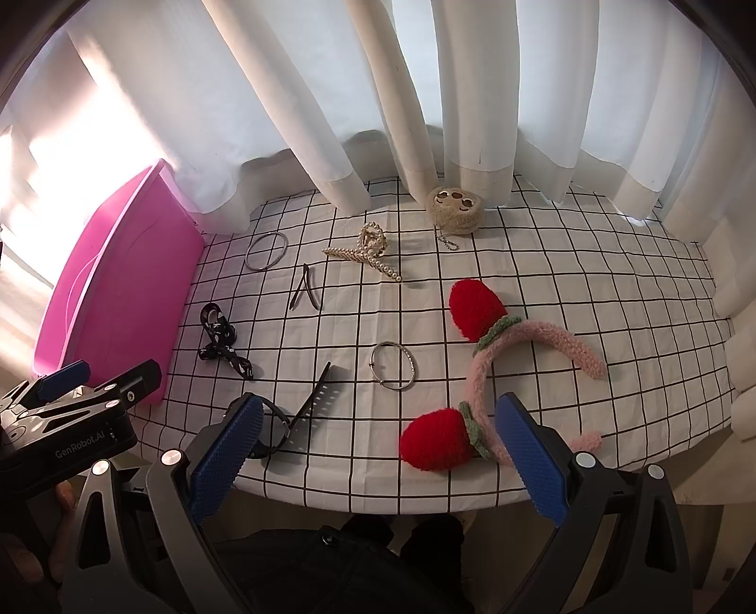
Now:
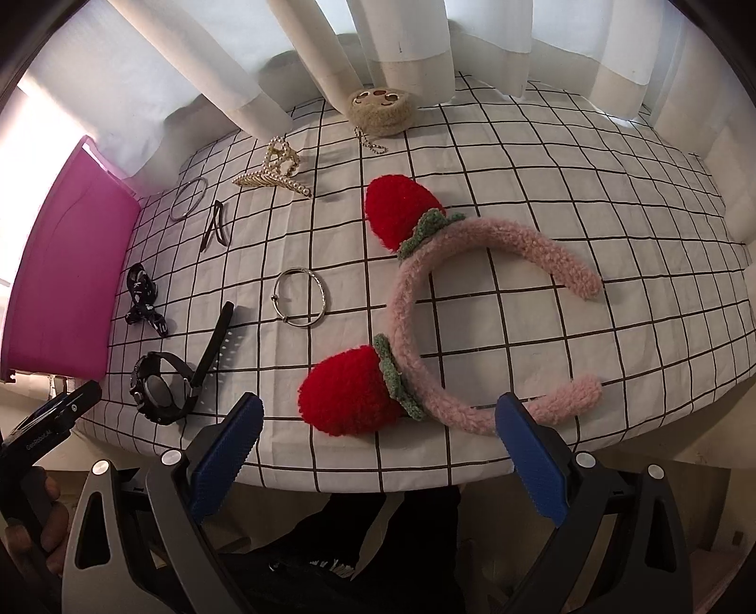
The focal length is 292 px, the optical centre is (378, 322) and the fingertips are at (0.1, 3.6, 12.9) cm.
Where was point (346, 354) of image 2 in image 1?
[437, 414]
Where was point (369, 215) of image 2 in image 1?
[453, 310]
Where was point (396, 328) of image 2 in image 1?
[475, 398]
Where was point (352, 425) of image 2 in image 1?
[443, 463]
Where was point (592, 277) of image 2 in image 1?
[600, 364]
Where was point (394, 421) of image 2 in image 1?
[468, 460]
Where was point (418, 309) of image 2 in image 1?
[486, 384]
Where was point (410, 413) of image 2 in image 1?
[482, 454]
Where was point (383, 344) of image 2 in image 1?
[466, 408]
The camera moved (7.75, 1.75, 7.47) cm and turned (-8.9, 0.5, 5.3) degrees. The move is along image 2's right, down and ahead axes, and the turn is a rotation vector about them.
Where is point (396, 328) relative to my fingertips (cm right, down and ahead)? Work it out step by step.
Match in image 1: (475, 398)
Lens distortion: too large to triangulate
Depth ≈ 17.4 cm
Right of the camera = (x - centre x) × depth / focal length = (396 - 378) × 17.4 / 292 = 1.1 cm
Down from the camera = (y - centre y) × depth / focal length = (328 - 322) × 17.4 / 292 = 0.4 cm
From the fingertips = (right, down, depth) - fingertips = (1.1, 0.4, 17.4) - (0.1, 3.6, 12.9) = (1.0, -3.2, 4.5) cm
Between the fingers? no
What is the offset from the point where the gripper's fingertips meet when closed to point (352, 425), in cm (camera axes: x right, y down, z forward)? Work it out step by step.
Match in image 1: (443, 463)
Lens distortion: too large to triangulate
Depth ≈ 16.7 cm
Right of the camera ≈ -1.6 cm
Down from the camera ≈ 6.2 cm
From the fingertips = (right, down, depth) - fingertips = (-1.6, 6.2, 16.7) - (0.1, 3.6, 12.9) = (-1.7, 2.6, 3.8) cm
Between the fingers? no
